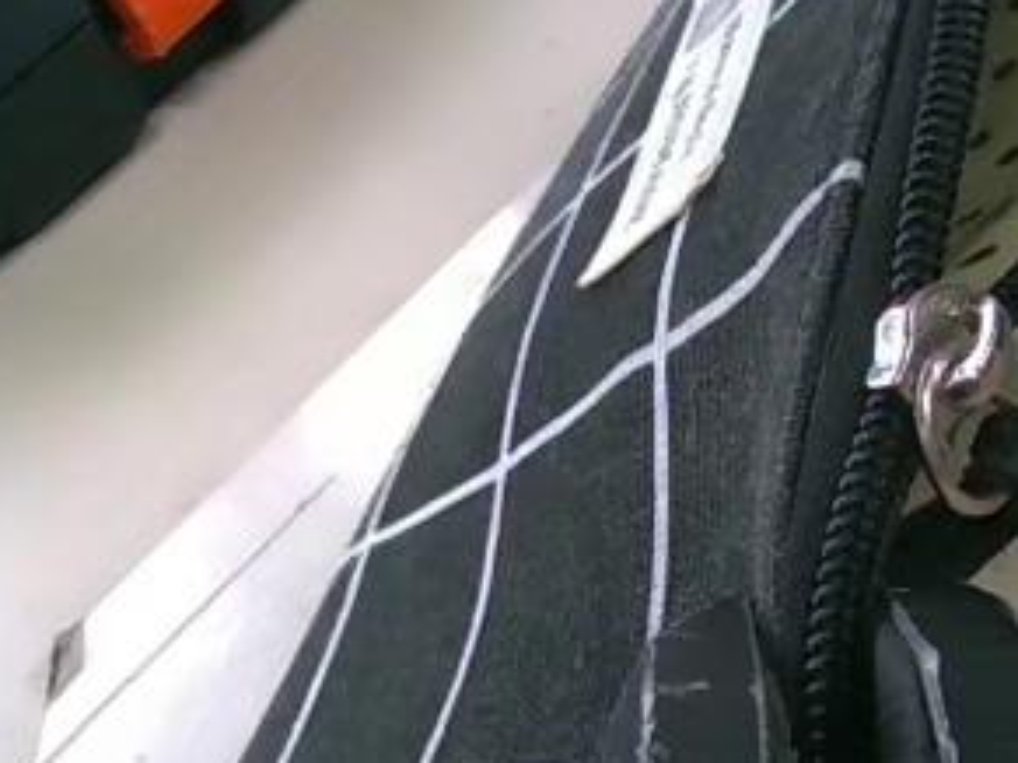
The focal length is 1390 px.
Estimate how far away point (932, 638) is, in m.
0.078
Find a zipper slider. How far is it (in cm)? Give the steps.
Location: (946, 337)
Endpoints: (935, 486), (944, 284)
Apparent span = √((944 - 935)² + (486 - 284)²) = 202 px
Actual span ≈ 1.3 cm
Distance = focal length · actual span / apparent span = 1390 · 1.3 / 202 = 8.9 cm
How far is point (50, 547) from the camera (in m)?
0.228
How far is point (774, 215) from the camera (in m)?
0.117
